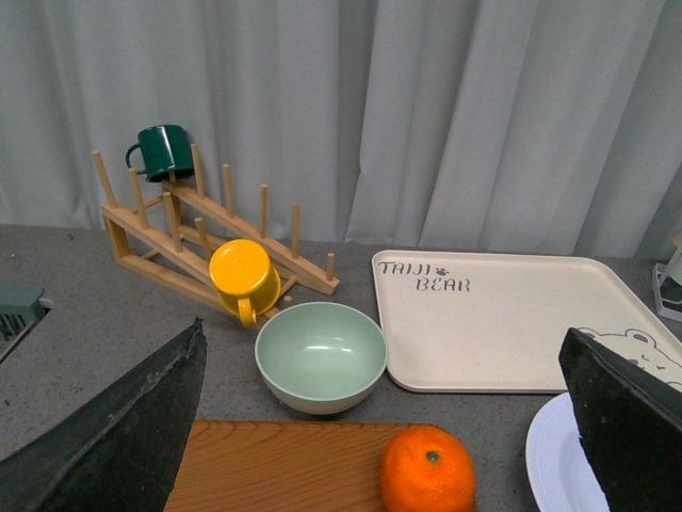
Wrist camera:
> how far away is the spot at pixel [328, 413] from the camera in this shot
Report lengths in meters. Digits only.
0.411
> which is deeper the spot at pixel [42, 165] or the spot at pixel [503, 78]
spot at pixel [42, 165]
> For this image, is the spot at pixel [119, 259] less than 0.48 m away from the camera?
No
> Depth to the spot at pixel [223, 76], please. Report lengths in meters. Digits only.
0.606
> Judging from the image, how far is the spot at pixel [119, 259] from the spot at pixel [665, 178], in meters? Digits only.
0.845
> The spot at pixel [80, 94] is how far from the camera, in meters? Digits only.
0.614
